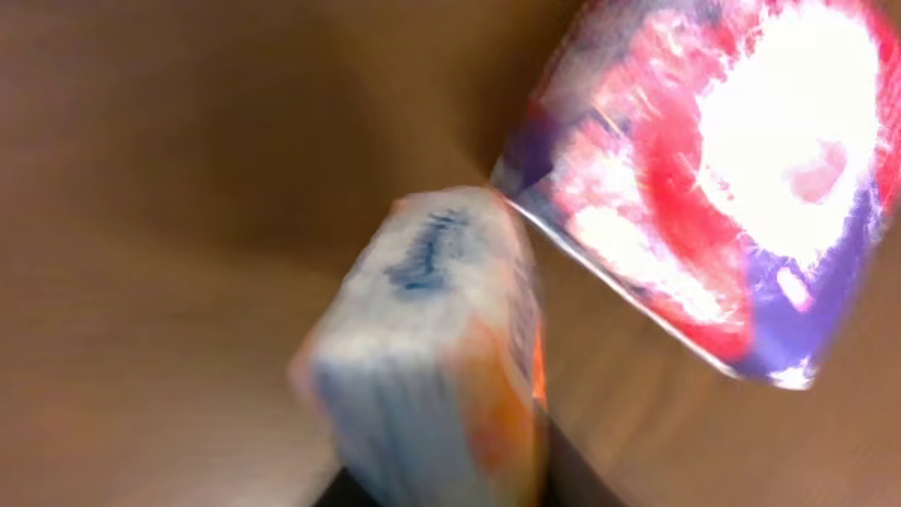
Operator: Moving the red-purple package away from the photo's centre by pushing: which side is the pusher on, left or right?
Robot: Left.
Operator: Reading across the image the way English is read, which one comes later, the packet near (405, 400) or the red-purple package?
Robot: The red-purple package.
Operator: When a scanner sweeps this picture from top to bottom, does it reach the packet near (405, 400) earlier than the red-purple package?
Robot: No.
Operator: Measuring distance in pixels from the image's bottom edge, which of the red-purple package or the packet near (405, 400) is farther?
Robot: The red-purple package.
